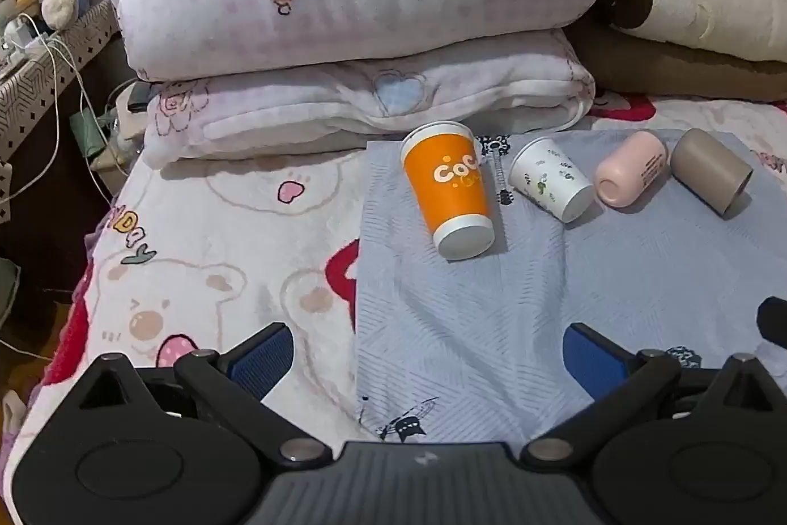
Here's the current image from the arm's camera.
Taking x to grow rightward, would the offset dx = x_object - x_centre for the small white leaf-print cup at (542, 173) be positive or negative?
positive

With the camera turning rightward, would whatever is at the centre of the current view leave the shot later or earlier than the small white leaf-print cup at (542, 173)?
earlier

